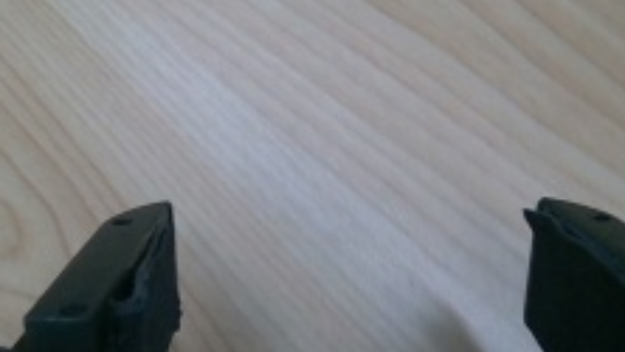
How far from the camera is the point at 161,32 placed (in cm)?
14.4

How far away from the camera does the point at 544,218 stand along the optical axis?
0.303 ft

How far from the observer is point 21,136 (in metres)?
0.128

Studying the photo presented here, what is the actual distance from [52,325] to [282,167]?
2.88 inches

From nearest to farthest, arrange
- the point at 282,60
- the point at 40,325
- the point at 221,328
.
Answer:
the point at 40,325 → the point at 221,328 → the point at 282,60

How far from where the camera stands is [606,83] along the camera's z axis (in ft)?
0.496

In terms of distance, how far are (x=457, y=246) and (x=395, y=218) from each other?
0.014 metres

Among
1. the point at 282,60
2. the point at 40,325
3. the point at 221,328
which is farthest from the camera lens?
the point at 282,60

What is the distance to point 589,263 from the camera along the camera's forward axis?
8.0 cm

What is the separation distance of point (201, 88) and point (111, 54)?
0.022 meters

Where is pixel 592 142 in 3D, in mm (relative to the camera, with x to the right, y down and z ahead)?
(65, -8, 142)

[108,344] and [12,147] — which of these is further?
[12,147]

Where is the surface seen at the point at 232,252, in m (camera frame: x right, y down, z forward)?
(-0.016, 0.015, 0.121)

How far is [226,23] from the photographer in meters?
0.147

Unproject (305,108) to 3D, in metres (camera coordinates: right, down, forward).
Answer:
(-0.002, -0.015, 0.139)

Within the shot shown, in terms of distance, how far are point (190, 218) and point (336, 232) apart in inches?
1.18

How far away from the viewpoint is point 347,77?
0.144m

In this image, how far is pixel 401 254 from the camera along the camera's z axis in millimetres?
125

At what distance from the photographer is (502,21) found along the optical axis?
0.157 m

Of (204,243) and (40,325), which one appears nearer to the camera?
(40,325)

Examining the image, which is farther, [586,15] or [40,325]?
[586,15]

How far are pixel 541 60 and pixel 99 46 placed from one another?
0.106 m
